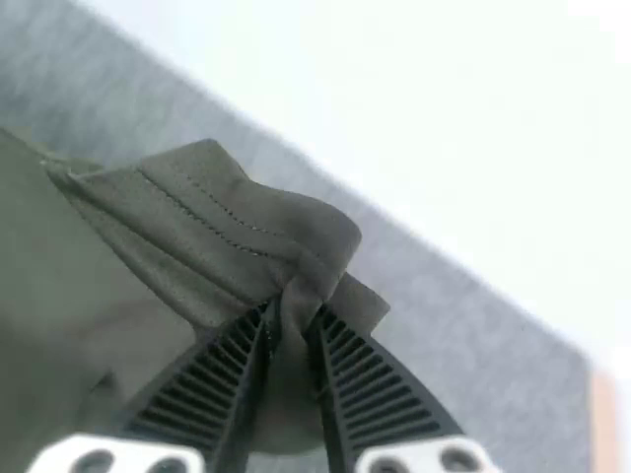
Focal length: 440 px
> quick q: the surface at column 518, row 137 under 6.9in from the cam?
no
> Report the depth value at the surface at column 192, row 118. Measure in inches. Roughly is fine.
13in
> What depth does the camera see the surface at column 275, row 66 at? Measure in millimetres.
344mm
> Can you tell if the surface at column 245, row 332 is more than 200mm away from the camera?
no
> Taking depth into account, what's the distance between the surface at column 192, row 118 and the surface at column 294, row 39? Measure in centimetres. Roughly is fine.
10cm
